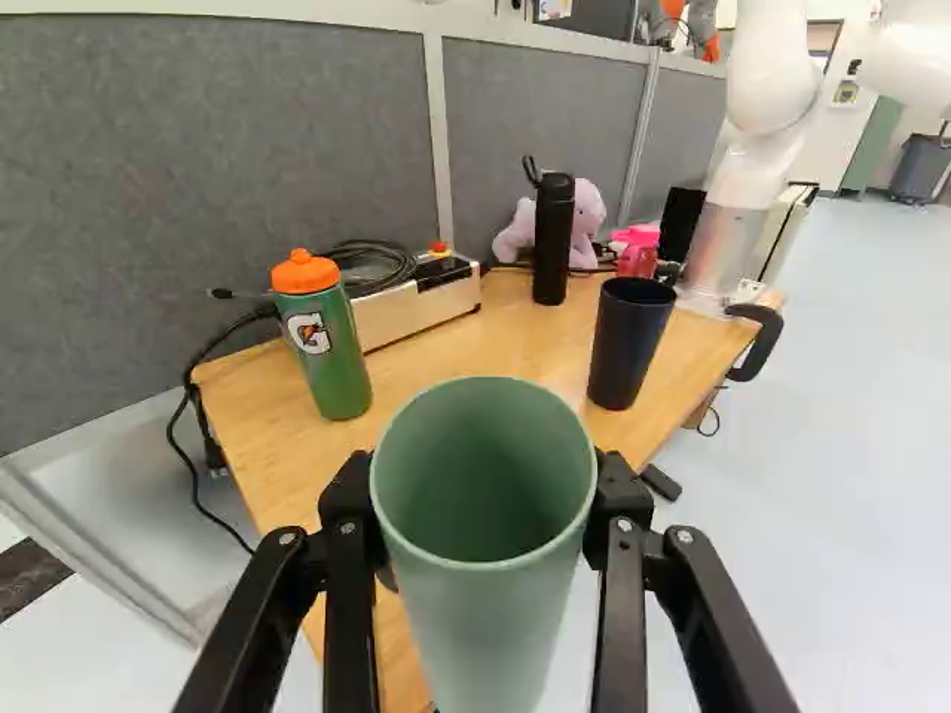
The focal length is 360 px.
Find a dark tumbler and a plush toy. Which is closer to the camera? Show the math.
Dark tumbler: pixel (635, 305), depth ≈ 39.8 cm
Plush toy: pixel (516, 236), depth ≈ 91.0 cm
Comparison: 39.8 < 91.0
Answer: dark tumbler
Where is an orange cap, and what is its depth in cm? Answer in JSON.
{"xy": [305, 274], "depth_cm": 36.6}
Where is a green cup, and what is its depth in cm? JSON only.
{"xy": [483, 471], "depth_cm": 17.7}
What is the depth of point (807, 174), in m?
5.222
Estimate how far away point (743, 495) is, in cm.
116.8
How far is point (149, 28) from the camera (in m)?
0.407
